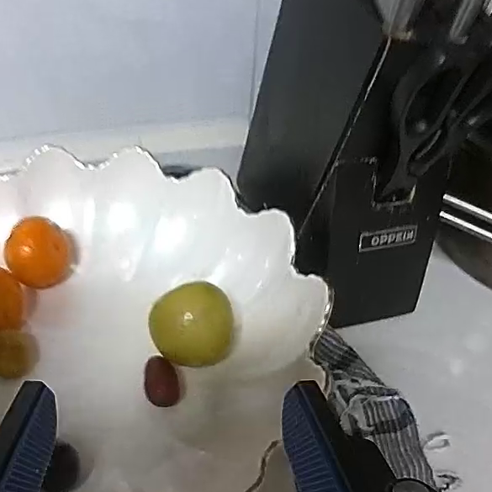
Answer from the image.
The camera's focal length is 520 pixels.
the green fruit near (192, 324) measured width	46 mm
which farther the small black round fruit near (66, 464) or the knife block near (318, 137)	the knife block
